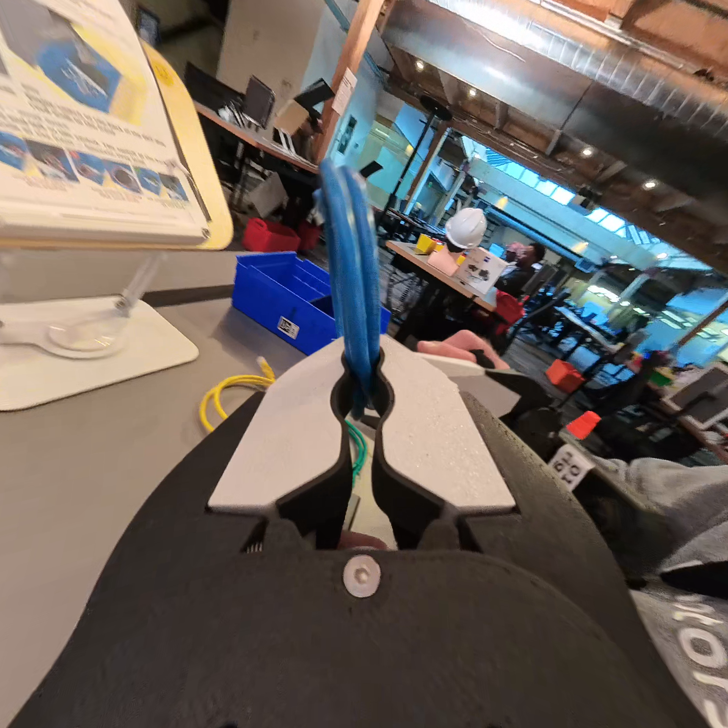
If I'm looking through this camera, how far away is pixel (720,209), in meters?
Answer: ~3.188 m
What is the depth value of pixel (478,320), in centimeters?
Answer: ~253.1 cm
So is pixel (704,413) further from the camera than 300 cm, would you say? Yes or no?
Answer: no
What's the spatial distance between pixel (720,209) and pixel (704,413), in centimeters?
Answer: ~315.5 cm
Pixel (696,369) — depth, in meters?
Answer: ~3.263 m
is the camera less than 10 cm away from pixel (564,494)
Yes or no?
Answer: yes
